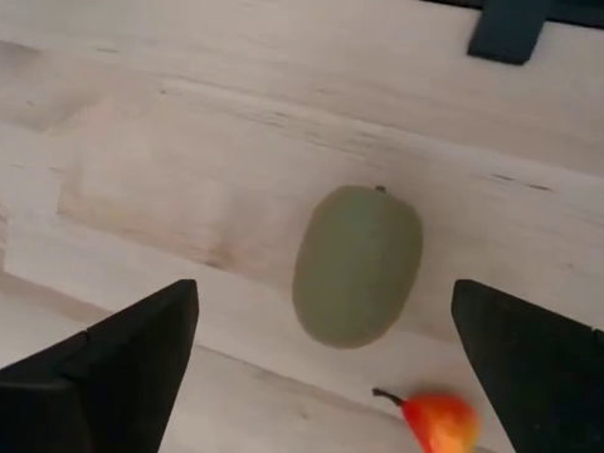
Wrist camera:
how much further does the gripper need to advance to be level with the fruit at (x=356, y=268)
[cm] 5 centimetres
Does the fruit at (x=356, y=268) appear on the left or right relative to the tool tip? right
